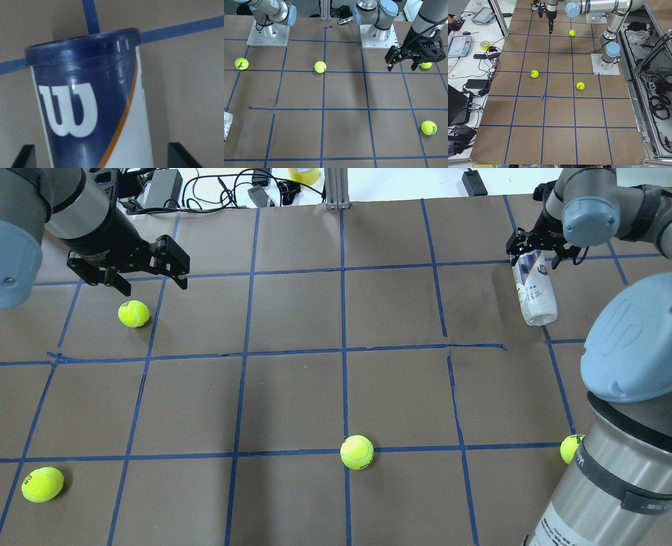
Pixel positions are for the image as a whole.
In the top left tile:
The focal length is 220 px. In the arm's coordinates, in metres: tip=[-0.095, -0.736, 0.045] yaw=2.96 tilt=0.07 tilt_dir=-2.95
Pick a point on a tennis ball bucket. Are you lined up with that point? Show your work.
Tennis ball bucket: at (87, 112)
Where the gripper would land: (100, 148)
Offset right in the image ≈ -0.010 m
Offset up in the image ≈ 0.034 m
Image right, in the arm's axes = (cos(yaw), sin(yaw)) = (cos(2.96), sin(2.96)) = (-0.984, 0.181)
Image up, in the arm's axes = (-sin(yaw), cos(yaw)) = (-0.181, -0.984)
Move = offset right * image right + offset up * image up = -0.010 * (-0.984, 0.181) + 0.034 * (-0.181, -0.984) = (0.004, -0.035) m
Goal = tip + move = (-0.095, -0.736) + (0.004, -0.035) = (-0.091, -0.771) m
Length of the move = sqrt(0.004^2 + (-0.035)^2) = 0.035 m
Lined up (within 0.02 m)? 0.035 >= 0.02, so no
